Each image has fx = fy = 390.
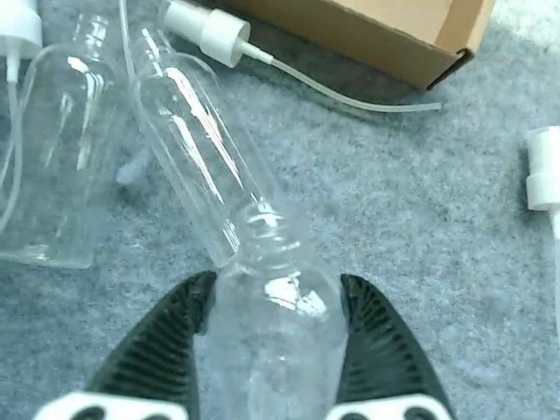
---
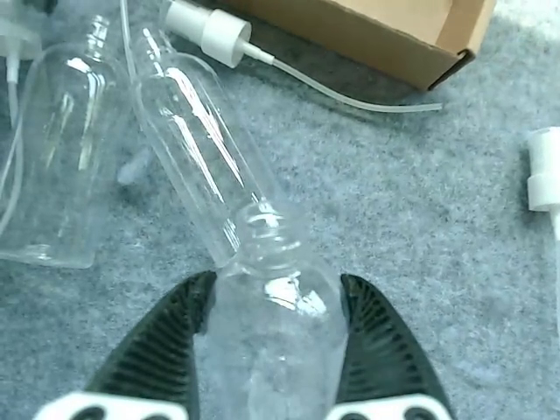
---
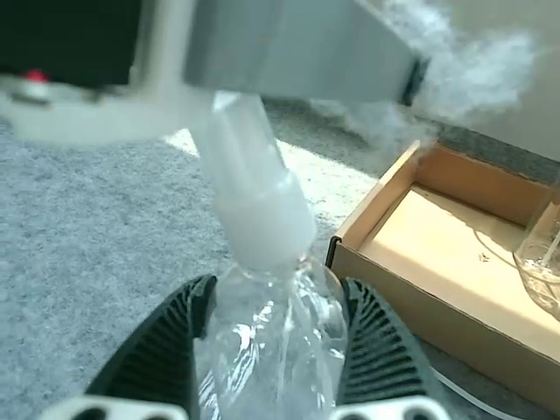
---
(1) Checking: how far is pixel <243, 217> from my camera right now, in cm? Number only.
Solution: 9.4
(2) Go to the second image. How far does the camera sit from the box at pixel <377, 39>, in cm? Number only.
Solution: 18.5
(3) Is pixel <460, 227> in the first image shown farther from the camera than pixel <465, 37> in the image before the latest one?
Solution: Yep.
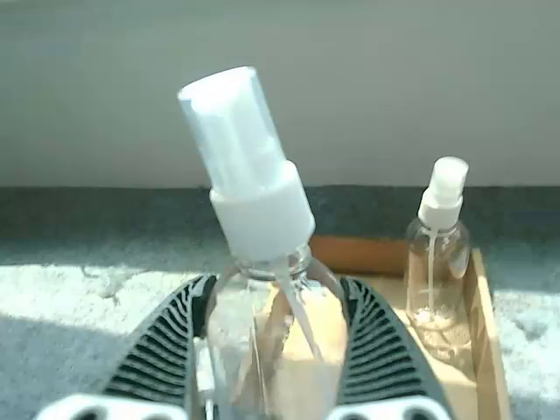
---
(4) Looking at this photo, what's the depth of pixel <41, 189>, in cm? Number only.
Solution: 55.4
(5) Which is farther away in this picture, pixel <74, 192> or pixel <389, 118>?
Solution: pixel <74, 192>
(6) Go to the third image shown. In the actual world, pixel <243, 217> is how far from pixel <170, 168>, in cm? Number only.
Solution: 26.6
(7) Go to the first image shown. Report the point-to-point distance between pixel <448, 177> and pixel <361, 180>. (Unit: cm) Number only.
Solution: 4.7
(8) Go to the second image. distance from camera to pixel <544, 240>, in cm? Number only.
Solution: 21.3
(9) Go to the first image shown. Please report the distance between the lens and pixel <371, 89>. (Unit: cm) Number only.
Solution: 21.3
